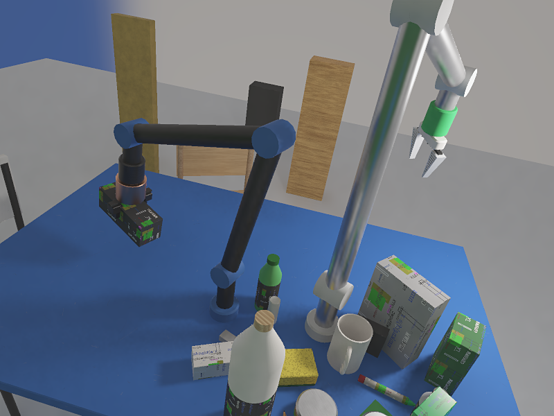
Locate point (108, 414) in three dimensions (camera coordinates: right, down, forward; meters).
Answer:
(-0.321, 0.392, 0.718)

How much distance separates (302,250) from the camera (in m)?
1.223

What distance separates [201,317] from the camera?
940mm

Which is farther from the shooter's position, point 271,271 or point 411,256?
point 411,256

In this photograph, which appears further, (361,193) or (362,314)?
(362,314)

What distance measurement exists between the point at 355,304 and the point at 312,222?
0.389 meters

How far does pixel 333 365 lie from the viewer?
0.870 m

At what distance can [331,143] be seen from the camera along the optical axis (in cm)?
291.1

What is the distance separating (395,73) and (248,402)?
58.5 cm

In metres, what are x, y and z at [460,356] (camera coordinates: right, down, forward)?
(0.390, 0.315, 0.799)

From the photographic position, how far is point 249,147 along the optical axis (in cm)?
68.6

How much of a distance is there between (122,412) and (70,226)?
2.117 feet

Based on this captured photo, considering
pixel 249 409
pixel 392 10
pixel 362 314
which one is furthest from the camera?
pixel 362 314

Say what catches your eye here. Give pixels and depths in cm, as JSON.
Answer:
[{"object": "box", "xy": [132, 217], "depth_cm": 95.0}, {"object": "marker", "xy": [385, 390], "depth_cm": 82.8}, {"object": "bottle", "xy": [268, 282], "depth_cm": 91.9}, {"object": "sponge", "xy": [298, 368], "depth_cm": 81.7}]

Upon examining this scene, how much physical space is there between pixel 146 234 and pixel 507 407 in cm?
94.3

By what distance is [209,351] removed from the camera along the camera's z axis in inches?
31.92

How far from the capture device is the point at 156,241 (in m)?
1.158

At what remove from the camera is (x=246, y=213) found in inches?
29.68
